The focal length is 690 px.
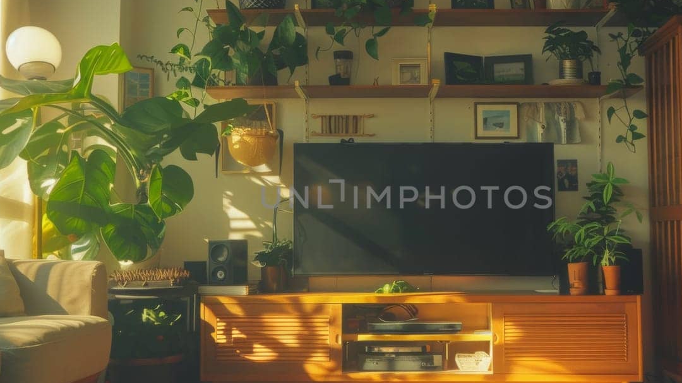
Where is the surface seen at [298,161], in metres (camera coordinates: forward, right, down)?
(3.53, -0.21, -0.15)

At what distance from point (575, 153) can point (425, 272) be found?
1.02 metres

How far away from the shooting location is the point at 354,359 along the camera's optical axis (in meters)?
3.33

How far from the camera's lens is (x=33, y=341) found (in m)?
2.22

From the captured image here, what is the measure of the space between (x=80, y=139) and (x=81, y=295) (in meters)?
1.09

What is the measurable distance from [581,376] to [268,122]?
1997 mm

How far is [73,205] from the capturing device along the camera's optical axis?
2.70 m

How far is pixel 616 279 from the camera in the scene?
308 centimetres

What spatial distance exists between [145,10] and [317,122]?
1.11 m

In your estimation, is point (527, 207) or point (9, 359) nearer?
point (9, 359)

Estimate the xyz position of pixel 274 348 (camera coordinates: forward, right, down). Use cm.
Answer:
(319, -30, 71)

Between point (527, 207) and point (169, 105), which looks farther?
point (527, 207)

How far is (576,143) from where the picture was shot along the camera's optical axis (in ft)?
11.7

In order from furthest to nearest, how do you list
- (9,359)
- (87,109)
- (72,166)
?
(87,109) → (72,166) → (9,359)

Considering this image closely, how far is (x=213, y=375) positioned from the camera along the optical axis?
3197 mm

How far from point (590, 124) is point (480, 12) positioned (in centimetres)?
83

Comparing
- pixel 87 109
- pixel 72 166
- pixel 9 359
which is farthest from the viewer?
pixel 87 109

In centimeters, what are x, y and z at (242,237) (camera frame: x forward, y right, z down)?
(372, -52, 25)

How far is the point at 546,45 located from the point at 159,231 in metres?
2.09

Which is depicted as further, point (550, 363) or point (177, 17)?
point (177, 17)

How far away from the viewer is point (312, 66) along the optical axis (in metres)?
3.73

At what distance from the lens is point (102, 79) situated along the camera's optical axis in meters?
3.61

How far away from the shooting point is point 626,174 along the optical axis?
139 inches
